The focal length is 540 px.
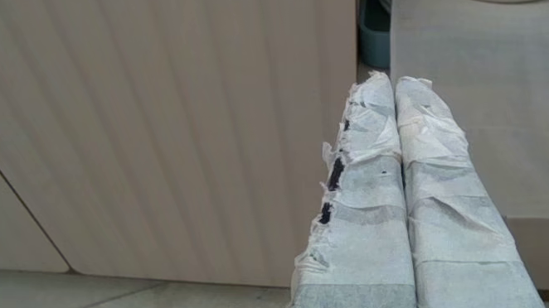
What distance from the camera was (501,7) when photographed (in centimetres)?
44.0

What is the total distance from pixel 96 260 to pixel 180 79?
1.283 ft

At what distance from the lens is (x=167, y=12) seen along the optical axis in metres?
0.437

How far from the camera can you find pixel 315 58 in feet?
1.472

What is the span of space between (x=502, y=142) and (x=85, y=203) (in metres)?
0.476

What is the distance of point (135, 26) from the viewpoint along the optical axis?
0.453m

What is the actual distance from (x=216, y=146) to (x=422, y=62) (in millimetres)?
220

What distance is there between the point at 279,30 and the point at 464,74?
0.553ft

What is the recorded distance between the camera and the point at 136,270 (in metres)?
0.787

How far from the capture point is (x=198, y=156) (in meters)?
0.570

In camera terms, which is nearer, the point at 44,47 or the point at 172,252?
the point at 44,47

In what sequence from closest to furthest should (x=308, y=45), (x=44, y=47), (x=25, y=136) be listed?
(x=308, y=45) < (x=44, y=47) < (x=25, y=136)

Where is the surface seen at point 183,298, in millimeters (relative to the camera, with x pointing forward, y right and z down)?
(839, -131, 214)

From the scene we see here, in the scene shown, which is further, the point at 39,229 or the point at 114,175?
the point at 39,229

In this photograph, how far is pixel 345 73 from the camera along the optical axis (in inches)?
17.99

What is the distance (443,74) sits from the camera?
463 mm

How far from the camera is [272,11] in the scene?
0.419 meters

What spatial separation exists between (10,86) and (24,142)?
82 millimetres

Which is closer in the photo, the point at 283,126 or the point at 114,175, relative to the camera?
the point at 283,126

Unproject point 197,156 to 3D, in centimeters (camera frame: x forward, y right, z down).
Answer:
(57.0, -7.6, 0.2)

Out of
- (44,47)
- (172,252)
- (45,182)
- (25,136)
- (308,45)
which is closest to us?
(308,45)

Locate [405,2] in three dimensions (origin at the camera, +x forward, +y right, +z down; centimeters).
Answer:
(46.4, 11.6, -13.6)

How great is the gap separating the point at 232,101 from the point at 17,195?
0.334 m
